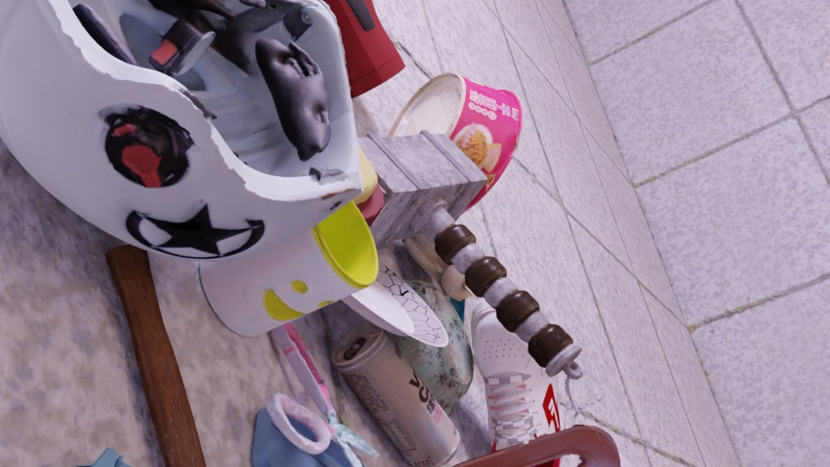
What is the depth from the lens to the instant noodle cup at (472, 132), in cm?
101.9
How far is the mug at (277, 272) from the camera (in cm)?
65.0
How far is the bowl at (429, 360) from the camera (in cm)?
90.1
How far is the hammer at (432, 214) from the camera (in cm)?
83.7
